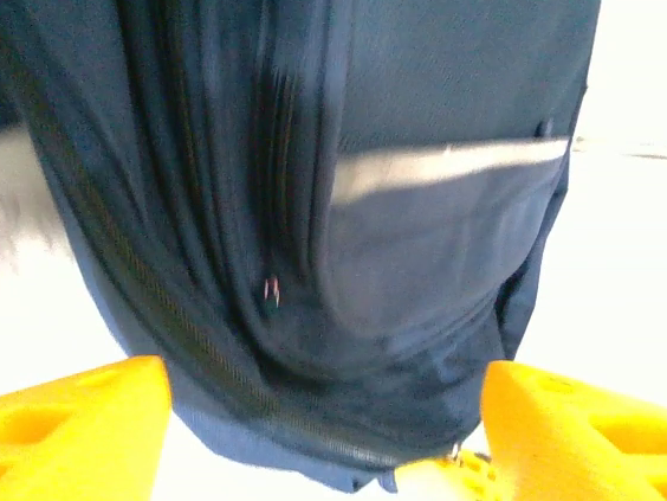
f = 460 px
**Question:** What's the length of the vector from the point at 77,331 to the point at 582,162 in mm? Reply in plain English.
**Answer:** Straight line: 878 mm.

**Question:** Calculate the distance from the point at 491,200 to the point at 612,152. Report lengths in mm. Reply in plain English.
**Answer:** approx 741 mm

**Question:** What's the distance between the point at 195,496 and the point at 28,425 in mm? Reply in plain English.
**Answer:** Around 148 mm.

**Question:** Tell me which of the point at 28,425 and the point at 195,496 is more distant from the lens. Reply in plain English.
**Answer:** The point at 195,496 lies farther out.

**Question:** The point at 491,200 and the point at 582,162: which is further from the camera? Reply in plain English.
**Answer:** The point at 582,162 is farther.

**Question:** which of the point at 612,152 and the point at 600,471 does the camera see from farther away
Reply in plain English.
**Answer:** Farther: the point at 612,152

**Question:** What's the distance from my viewpoint to the point at 77,331 in mm? Reply in plain English.
**Answer:** It's 138 mm away.

